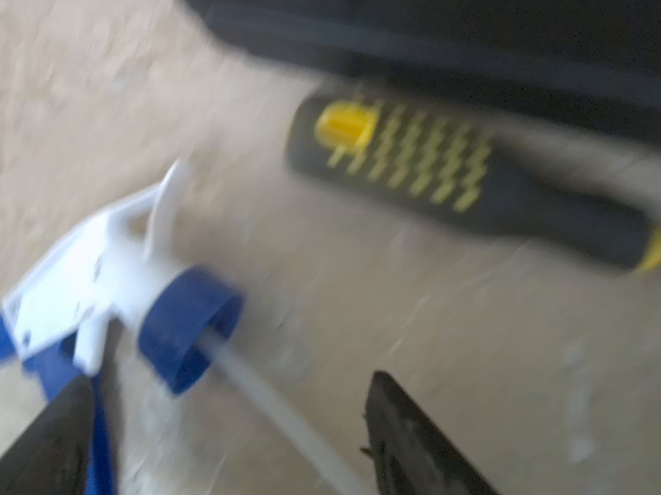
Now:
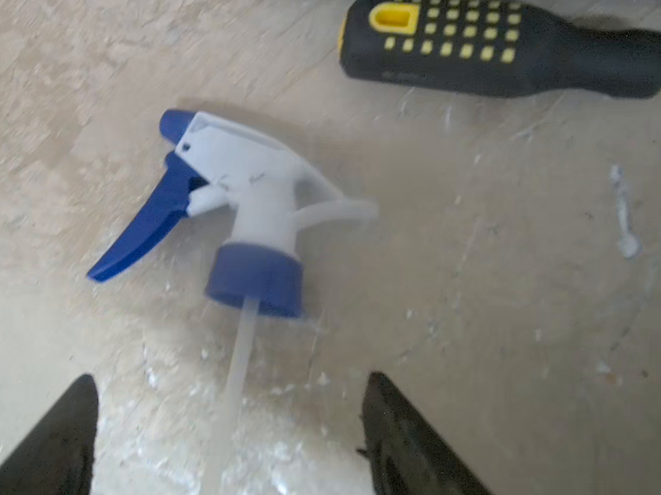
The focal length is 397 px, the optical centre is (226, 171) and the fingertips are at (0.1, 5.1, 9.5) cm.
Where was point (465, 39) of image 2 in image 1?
[422, 167]
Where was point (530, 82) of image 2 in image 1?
[490, 227]
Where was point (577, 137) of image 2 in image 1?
[537, 297]
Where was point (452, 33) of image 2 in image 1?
[408, 158]
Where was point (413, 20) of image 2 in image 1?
[366, 135]
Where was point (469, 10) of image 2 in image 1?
[434, 131]
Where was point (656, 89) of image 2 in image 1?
[630, 267]
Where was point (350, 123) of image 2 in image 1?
[290, 226]
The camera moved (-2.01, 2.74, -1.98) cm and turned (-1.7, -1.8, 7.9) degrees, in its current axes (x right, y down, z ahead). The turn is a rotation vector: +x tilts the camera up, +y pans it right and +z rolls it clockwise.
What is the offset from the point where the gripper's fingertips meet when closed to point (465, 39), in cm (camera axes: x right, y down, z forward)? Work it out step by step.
Same point in image 1: (422, 167)
Lens distortion: small, but non-square pixels can throw off triangulation
Estimated depth ≈ 12.2 cm
Right of the camera ≈ 7.3 cm
Down from the camera ≈ -3.8 cm
From the fingertips = (right, down, depth) - fingertips = (7.3, -3.8, 12.2) - (0.1, 5.1, 9.5) = (7.2, -8.9, 2.7) cm
If I closed now, would that point be between the fingertips? no
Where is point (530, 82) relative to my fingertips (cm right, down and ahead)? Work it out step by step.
Same point in image 1: (490, 227)
Lens distortion: small, but non-square pixels can throw off triangulation
Estimated depth ≈ 12.2 cm
Right of the camera ≈ 9.4 cm
Down from the camera ≈ -2.5 cm
From the fingertips = (right, down, depth) - fingertips = (9.4, -2.5, 12.2) - (0.1, 5.1, 9.5) = (9.3, -7.6, 2.7) cm
If I closed now, would that point be between the fingertips? no
